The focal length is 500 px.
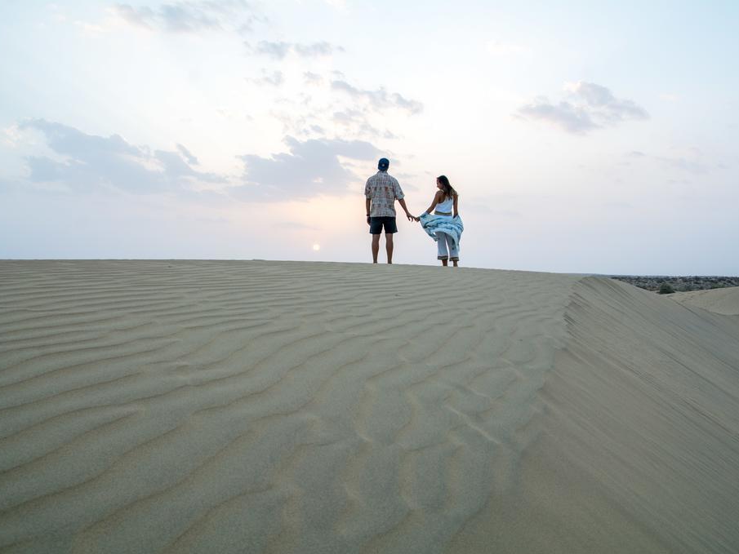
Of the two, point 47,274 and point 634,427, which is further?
point 47,274

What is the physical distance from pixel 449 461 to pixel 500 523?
34 cm

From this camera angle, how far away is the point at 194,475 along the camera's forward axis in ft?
5.51

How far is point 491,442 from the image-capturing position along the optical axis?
2.19 metres

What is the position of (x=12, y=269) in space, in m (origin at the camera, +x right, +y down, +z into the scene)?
(-3.56, -0.07, 5.01)

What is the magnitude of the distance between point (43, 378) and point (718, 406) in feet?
16.2

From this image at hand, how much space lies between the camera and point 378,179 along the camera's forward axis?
10.1 metres

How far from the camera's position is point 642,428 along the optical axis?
9.64ft

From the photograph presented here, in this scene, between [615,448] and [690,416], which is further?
[690,416]

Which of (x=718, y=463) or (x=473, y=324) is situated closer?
(x=718, y=463)

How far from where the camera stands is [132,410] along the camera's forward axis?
199 centimetres

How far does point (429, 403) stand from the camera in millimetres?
2464

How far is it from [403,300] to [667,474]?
2711mm

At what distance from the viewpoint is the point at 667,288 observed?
55.4 ft

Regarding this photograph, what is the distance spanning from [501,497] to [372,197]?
28.7 ft

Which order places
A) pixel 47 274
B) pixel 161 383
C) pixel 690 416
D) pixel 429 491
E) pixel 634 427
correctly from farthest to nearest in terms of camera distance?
pixel 47 274
pixel 690 416
pixel 634 427
pixel 161 383
pixel 429 491

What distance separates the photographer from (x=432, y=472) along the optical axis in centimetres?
191

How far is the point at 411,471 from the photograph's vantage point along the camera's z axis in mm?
1895

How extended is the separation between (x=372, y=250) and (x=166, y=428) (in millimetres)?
8889

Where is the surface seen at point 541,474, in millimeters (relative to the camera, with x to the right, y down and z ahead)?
(705, 808, 2036)

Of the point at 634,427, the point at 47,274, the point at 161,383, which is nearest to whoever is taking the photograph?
the point at 161,383

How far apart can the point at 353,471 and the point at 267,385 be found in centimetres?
74

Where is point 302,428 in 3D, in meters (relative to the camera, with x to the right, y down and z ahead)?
(-0.27, 0.62, 2.04)
